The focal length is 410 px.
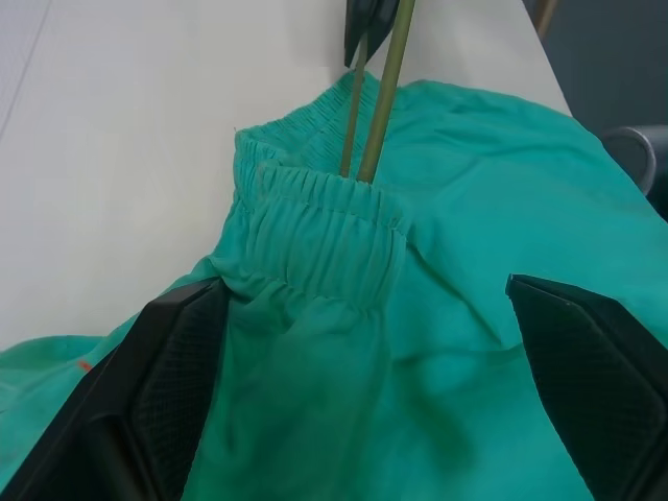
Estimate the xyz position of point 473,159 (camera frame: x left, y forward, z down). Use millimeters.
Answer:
(-69, 202, -46)

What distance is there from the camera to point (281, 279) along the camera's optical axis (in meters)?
0.093

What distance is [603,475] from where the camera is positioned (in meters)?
0.070

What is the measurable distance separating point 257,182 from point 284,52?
0.223 meters

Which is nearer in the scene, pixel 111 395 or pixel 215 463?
pixel 111 395

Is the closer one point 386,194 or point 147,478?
point 147,478

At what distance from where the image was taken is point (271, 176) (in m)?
0.099

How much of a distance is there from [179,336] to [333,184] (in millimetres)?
45

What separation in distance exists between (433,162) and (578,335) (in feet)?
0.441

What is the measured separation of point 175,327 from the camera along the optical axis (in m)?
0.072

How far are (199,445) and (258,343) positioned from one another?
2.4cm

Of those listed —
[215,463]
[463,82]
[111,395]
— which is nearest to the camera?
[111,395]

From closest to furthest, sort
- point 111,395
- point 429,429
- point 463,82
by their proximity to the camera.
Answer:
point 111,395, point 429,429, point 463,82

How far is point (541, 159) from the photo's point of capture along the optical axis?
20.6 centimetres

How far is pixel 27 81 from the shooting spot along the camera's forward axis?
29.9cm

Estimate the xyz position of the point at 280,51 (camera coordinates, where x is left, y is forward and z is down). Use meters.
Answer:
(0.038, 0.292, -0.143)

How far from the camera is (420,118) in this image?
22.1 cm

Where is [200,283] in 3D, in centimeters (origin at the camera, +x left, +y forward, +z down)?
(3.0, 9.2, 0.7)

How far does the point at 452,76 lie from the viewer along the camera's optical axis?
0.900ft

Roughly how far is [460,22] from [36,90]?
31.3cm

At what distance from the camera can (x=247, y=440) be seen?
8.9 centimetres

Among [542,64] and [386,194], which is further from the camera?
[542,64]

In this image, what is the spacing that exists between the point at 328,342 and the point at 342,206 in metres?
0.031
